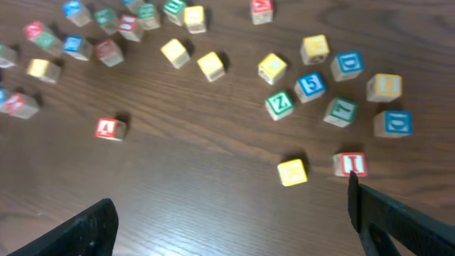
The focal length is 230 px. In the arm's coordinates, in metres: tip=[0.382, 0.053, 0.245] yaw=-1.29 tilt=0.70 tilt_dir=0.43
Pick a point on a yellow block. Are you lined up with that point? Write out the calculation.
Yellow block: at (293, 171)
Where the gripper would land if lowered straight down: (247, 195)
Offset right in the image ≈ 0.062 m
Offset up in the image ≈ 0.032 m
Image right, in the arm's axes = (cos(yaw), sin(yaw)) = (cos(-1.29), sin(-1.29)) = (0.277, -0.961)
Image up, in the arm's axes = (-sin(yaw), cos(yaw)) = (0.961, 0.277)
Move = offset right * image right + offset up * image up = 0.062 * (0.277, -0.961) + 0.032 * (0.961, 0.277) = (0.048, -0.051) m
New position = tip + move = (0.382, 0.053) + (0.048, -0.051) = (0.430, 0.002) m
Length of the move = sqrt(0.048^2 + (-0.051)^2) = 0.070 m
Lined up (within 0.02 m)? 0.070 >= 0.02, so no
